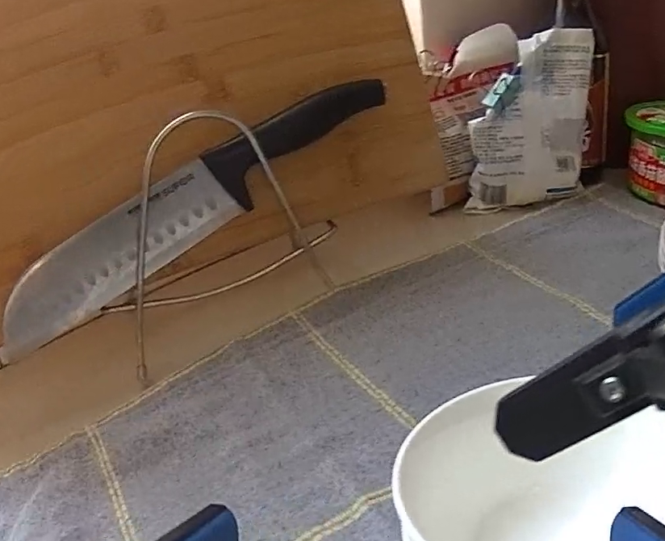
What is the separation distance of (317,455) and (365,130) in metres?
0.229

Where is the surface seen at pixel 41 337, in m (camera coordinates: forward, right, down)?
(0.348, -0.185, 0.035)

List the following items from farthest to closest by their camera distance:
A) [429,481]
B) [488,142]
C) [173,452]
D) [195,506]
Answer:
[488,142]
[173,452]
[195,506]
[429,481]

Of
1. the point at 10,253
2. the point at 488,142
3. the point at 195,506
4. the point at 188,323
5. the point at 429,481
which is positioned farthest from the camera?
the point at 488,142

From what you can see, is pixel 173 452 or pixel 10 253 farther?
pixel 10 253

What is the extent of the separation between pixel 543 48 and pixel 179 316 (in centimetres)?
35.5

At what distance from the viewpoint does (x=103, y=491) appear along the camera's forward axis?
29.2cm

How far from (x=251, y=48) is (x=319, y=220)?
128mm

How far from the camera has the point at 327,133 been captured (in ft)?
1.285

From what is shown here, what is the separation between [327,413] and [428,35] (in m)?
0.372

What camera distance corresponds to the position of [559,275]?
40.3cm

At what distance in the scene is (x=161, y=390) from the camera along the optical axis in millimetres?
357

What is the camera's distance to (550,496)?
8.21 inches

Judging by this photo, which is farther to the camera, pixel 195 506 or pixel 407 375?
pixel 407 375

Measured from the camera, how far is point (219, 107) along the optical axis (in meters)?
0.381

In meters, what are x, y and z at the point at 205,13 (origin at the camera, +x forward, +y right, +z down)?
(0.374, -0.089, -0.174)

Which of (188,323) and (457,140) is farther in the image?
(457,140)

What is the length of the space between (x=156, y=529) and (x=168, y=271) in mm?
166

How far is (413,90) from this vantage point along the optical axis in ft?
1.398

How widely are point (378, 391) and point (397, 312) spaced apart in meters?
0.077

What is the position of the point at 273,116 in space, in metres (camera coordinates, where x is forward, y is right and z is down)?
(0.378, -0.040, -0.099)

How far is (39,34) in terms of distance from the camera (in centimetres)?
33.7

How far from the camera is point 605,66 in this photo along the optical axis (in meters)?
0.480
